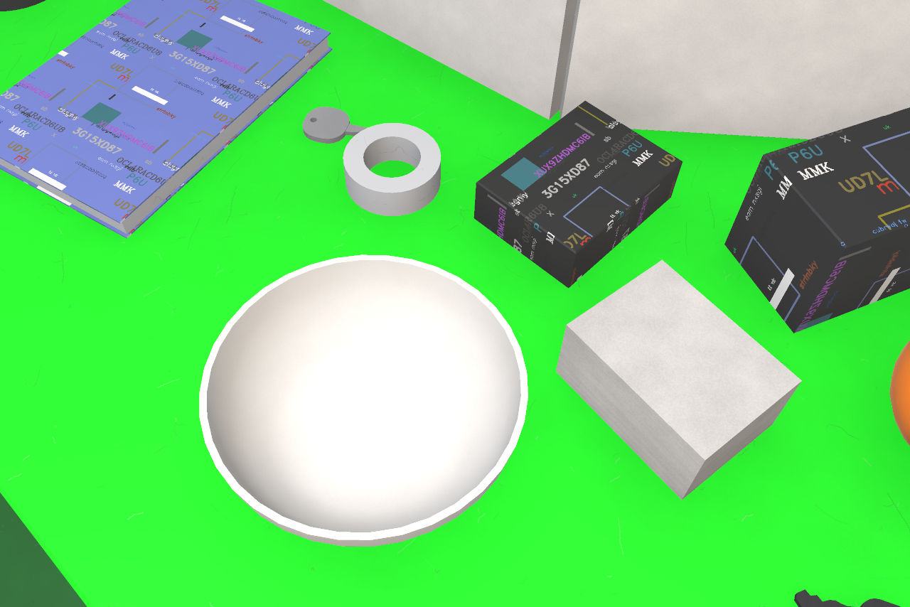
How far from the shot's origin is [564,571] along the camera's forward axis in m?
0.373

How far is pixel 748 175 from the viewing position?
512 mm

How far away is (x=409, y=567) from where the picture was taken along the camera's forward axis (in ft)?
1.223

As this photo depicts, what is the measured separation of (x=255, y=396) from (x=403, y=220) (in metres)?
0.140

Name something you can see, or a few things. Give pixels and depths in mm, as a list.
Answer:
- key [328, 125]: 523 mm
- box [576, 192]: 460 mm

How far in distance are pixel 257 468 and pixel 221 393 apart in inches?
1.41

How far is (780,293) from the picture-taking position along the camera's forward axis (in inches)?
17.57

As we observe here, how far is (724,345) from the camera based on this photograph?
0.393 meters

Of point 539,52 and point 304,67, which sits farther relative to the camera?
point 304,67

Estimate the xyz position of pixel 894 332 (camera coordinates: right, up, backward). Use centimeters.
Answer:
(22.6, -1.5, -45.0)

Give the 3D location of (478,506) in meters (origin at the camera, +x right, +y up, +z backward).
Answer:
(0.010, -0.090, -0.390)

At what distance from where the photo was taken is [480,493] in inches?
13.31

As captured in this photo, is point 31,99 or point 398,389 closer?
point 398,389

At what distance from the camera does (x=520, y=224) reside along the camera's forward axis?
45.7 centimetres

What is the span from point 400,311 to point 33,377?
0.592ft

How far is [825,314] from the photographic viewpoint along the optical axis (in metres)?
0.444

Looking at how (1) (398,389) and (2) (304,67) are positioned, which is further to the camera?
(2) (304,67)

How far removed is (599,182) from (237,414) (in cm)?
22.1
